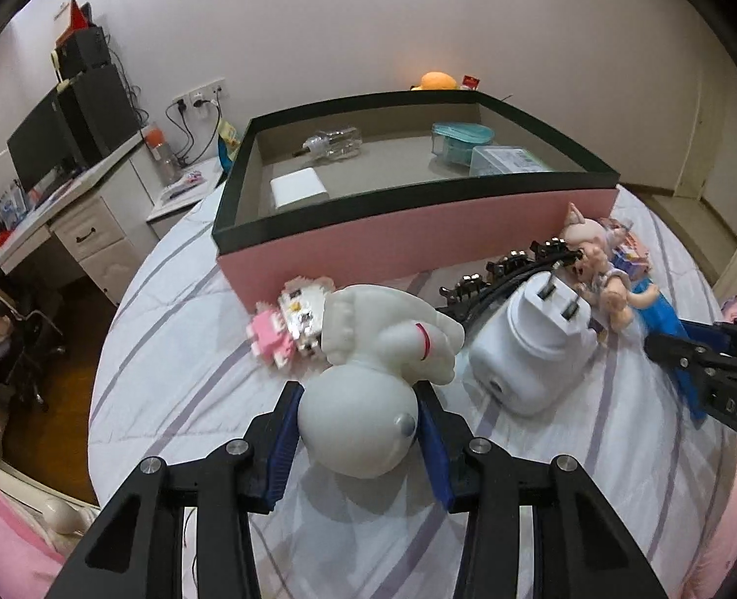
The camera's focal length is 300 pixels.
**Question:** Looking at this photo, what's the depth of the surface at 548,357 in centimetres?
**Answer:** ~9.7 cm

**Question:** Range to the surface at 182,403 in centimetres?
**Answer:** ~13.2 cm

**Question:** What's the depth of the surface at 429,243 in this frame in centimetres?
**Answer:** ~16.5 cm

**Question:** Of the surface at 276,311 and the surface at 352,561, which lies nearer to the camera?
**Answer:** the surface at 352,561

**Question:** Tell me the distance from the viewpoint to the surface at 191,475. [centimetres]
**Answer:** ~6.0 cm

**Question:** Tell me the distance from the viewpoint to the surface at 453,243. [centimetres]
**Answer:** ~16.8 cm

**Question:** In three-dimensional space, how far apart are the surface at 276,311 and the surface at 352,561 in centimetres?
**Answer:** ~12.0 cm

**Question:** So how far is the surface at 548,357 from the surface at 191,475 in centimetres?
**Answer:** ~12.2 cm

